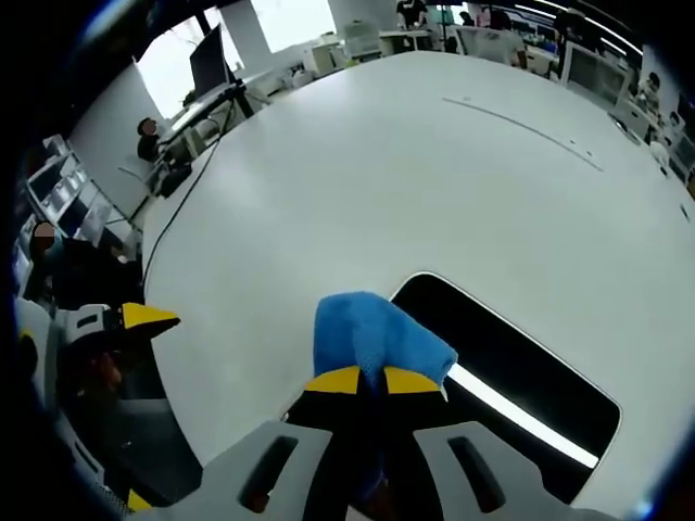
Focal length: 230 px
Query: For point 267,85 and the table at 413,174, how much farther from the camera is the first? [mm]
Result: I'd say 3034 millimetres.
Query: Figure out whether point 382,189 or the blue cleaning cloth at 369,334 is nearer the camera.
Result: The blue cleaning cloth at 369,334 is nearer.
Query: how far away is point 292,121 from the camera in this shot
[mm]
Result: Its depth is about 371 millimetres.
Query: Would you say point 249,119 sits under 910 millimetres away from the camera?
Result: yes
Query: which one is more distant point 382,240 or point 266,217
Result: My answer is point 266,217.
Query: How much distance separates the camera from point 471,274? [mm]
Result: The camera is 154 millimetres from point 471,274.
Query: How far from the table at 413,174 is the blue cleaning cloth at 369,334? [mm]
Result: Approximately 172 millimetres.
